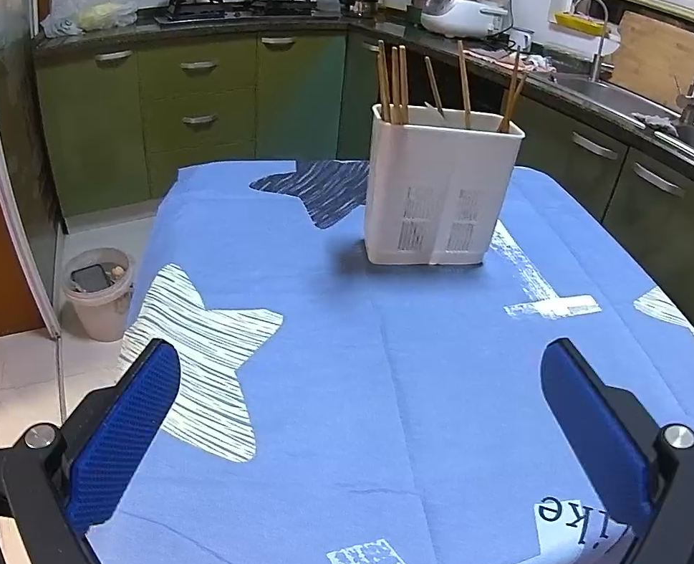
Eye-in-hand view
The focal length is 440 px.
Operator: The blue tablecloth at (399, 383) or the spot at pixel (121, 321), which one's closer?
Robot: the blue tablecloth at (399, 383)
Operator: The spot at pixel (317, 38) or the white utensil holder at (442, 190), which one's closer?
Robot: the white utensil holder at (442, 190)
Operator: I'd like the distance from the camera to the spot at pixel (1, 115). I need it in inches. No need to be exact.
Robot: 34 in
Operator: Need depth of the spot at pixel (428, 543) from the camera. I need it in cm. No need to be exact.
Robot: 24 cm
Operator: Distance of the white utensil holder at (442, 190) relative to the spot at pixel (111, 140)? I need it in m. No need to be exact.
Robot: 1.51 m
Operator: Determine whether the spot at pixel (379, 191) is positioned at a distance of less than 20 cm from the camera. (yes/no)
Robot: no
